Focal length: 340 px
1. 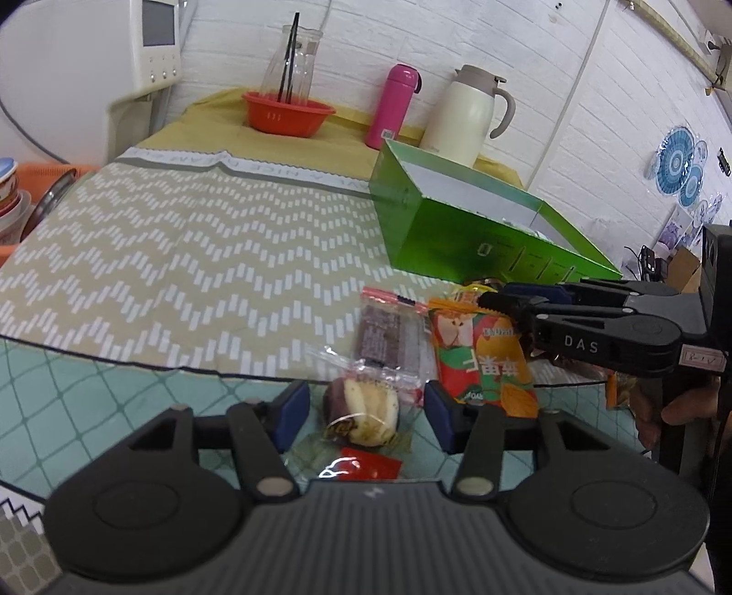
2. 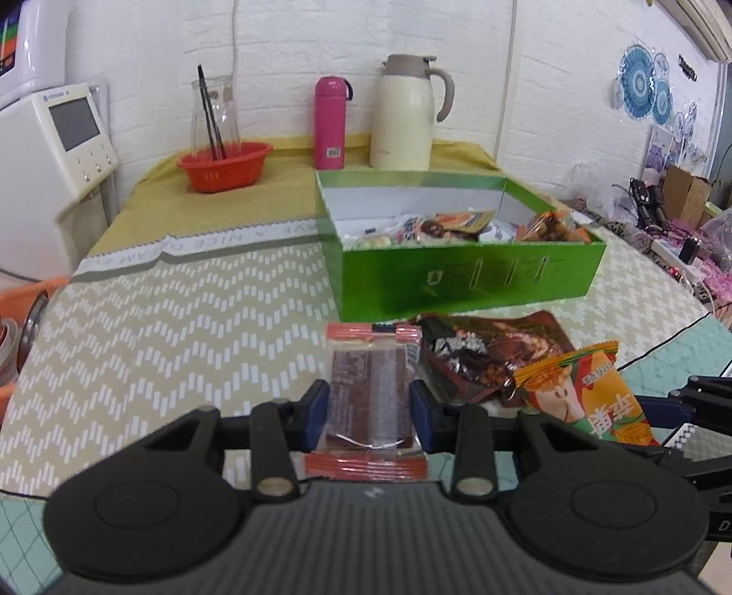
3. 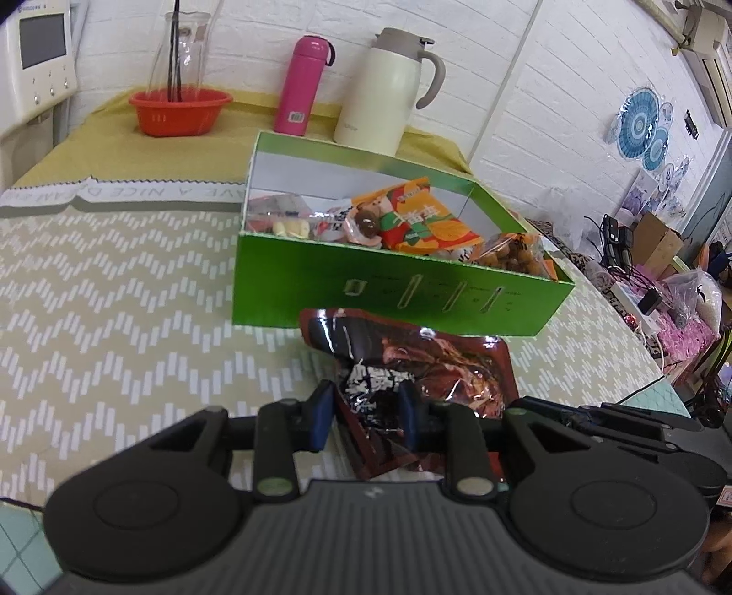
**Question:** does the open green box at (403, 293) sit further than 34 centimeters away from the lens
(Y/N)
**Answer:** N

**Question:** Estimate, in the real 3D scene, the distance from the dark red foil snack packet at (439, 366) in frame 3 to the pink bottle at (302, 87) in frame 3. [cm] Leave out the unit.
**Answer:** 56.4

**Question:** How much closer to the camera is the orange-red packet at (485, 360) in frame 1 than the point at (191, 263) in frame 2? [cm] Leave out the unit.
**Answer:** 13.1

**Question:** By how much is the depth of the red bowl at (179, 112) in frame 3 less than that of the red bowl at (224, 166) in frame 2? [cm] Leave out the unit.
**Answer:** 11.1

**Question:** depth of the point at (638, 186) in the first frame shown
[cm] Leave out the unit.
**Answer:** 94.7

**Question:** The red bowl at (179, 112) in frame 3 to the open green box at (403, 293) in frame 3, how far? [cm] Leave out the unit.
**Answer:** 44.6

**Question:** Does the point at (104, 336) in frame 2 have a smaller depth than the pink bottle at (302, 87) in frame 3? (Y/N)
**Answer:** Y

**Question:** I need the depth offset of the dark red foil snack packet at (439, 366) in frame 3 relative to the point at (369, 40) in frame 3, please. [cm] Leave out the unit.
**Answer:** -35.5

